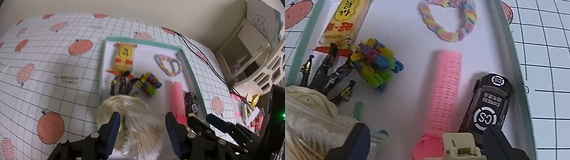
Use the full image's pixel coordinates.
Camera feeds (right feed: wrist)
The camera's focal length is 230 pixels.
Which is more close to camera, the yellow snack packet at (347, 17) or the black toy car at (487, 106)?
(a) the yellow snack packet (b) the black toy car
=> (b)
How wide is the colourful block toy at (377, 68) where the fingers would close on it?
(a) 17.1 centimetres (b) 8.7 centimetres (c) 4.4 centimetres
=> (c)
